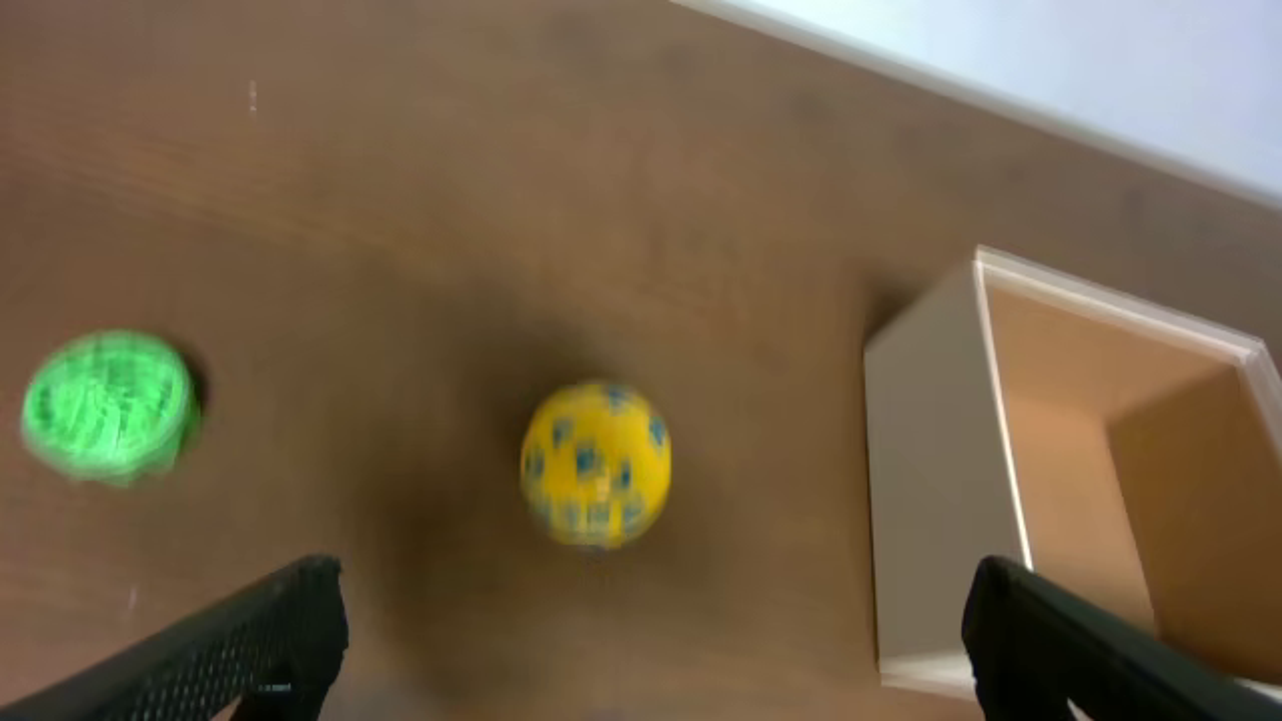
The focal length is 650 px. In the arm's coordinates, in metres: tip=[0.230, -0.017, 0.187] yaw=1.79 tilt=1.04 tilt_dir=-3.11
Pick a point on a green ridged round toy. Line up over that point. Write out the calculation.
Green ridged round toy: pixel (109, 409)
Going straight down, the gripper lands at: (492, 698)
Error right in the image ≈ -0.160 m
Error up in the image ≈ 0.091 m
Image right, in the arm's axes = (cos(yaw), sin(yaw)) = (cos(1.79), sin(1.79)) = (-0.217, 0.976)
Image up, in the arm's axes = (-sin(yaw), cos(yaw)) = (-0.976, -0.217)
Move = error right * image right + error up * image up = -0.160 * (-0.217, 0.976) + 0.091 * (-0.976, -0.217) = (-0.054, -0.176) m
Goal = tip + move = (0.230, -0.017) + (-0.054, -0.176) = (0.176, -0.193) m
Length of the move = sqrt((-0.054)^2 + (-0.176)^2) = 0.184 m
Already lined up (within 0.02 m)? 0.184 >= 0.02, so no
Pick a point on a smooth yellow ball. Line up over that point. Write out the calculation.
Smooth yellow ball: pixel (597, 443)
Going straight down, the gripper lands at: (492, 698)
Error right in the image ≈ 0.023 m
Error up in the image ≈ 0.086 m
Image right, in the arm's axes = (cos(yaw), sin(yaw)) = (cos(1.79), sin(1.79)) = (-0.217, 0.976)
Image up, in the arm's axes = (-sin(yaw), cos(yaw)) = (-0.976, -0.217)
Move = error right * image right + error up * image up = 0.023 * (-0.217, 0.976) + 0.086 * (-0.976, -0.217) = (-0.089, 0.004) m
Goal = tip + move = (0.230, -0.017) + (-0.089, 0.004) = (0.141, -0.013) m
Length of the move = sqrt((-0.089)^2 + 0.004^2) = 0.089 m
Already lined up (within 0.02 m)? 0.089 >= 0.02, so no
